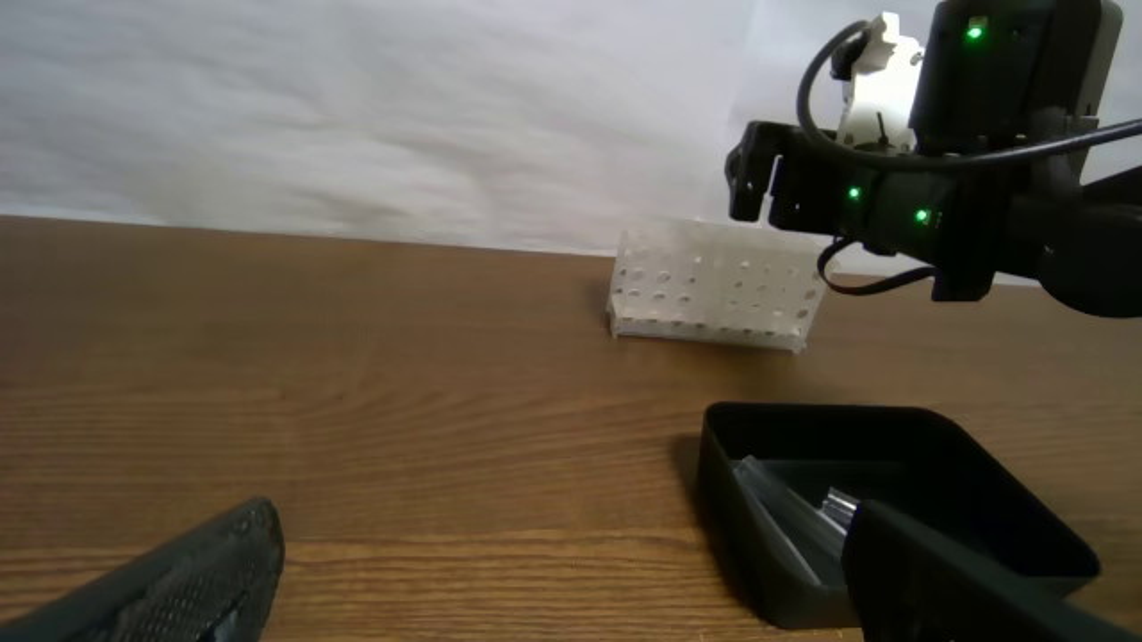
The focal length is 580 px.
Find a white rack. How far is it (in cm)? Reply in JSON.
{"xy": [718, 288], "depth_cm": 49.0}
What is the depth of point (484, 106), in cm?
56.5
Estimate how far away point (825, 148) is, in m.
0.345
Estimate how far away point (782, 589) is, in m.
0.275
